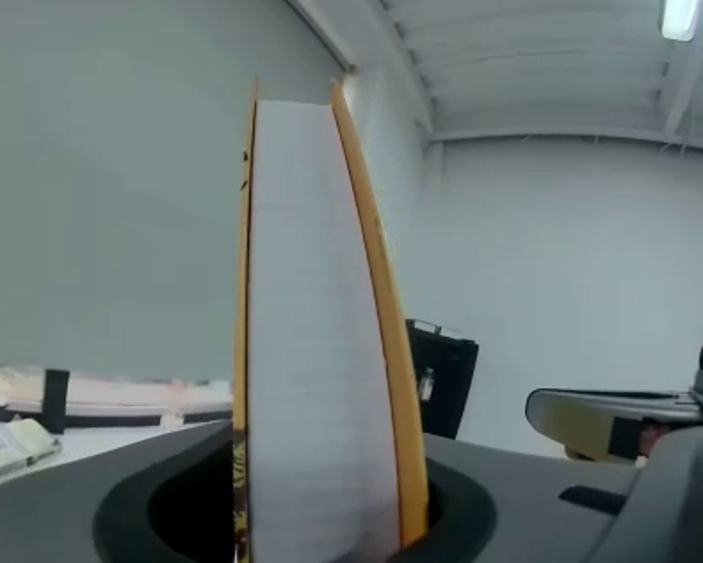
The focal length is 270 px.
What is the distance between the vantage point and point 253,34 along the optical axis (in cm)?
91.2

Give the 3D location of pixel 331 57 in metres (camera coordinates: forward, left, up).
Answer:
(1.411, 0.061, 1.403)

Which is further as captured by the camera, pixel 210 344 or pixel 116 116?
pixel 210 344

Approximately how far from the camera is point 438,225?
7.359 feet

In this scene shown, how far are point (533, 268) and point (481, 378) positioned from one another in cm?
88.0

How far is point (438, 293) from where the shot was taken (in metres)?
2.122

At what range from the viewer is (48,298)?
43.9 centimetres

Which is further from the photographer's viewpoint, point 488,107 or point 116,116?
point 488,107

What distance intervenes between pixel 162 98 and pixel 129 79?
13.2 cm

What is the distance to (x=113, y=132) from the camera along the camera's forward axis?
1.771ft

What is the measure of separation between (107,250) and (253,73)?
37.66 inches

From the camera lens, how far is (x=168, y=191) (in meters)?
0.722

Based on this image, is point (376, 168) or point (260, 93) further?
point (376, 168)

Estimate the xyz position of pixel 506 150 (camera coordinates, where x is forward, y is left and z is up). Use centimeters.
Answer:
(212.6, -137.1, 110.8)

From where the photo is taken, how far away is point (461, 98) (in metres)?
2.038

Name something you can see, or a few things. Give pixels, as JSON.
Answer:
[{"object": "book", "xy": [317, 360]}]

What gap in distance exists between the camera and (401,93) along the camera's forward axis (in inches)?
73.85

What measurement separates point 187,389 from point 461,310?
188.5 cm
